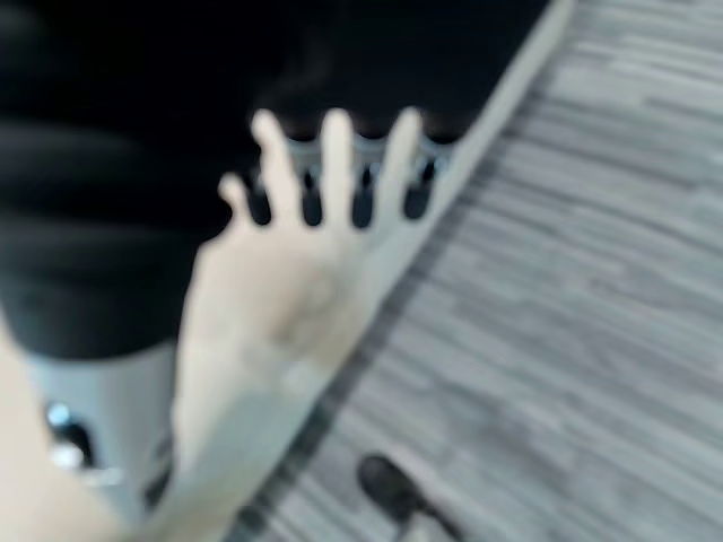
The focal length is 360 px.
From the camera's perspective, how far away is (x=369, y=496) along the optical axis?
1.928ft

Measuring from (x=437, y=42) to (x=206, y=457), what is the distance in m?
0.470

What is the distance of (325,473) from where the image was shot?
62.5 centimetres

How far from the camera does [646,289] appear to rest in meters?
0.626

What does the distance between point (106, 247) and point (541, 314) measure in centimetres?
70.9

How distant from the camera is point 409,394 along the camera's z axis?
2.121ft

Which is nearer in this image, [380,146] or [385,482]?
[380,146]

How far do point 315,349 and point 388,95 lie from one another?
0.474m

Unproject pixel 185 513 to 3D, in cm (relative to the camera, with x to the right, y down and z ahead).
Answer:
(-19.2, 27.3, 43.4)

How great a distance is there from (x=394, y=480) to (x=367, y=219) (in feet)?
1.824

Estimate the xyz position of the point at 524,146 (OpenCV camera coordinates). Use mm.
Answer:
(411, -324, 817)

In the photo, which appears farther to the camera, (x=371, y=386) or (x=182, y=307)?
(x=371, y=386)

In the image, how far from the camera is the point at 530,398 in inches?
23.45

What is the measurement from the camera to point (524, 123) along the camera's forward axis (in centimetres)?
84.4

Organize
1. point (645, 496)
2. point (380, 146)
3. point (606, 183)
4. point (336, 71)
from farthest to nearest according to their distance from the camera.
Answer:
point (606, 183), point (645, 496), point (380, 146), point (336, 71)

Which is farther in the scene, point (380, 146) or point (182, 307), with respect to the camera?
point (380, 146)

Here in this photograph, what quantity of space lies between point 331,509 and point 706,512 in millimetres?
540

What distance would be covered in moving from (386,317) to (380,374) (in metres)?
0.116

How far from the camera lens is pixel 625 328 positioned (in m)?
0.608

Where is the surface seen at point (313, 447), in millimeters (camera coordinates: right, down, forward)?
(-56, 290, 649)

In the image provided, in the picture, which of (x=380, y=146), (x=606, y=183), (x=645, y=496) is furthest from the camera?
(x=606, y=183)

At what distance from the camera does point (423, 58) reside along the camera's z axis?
0.067 metres

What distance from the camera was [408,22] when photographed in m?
0.064
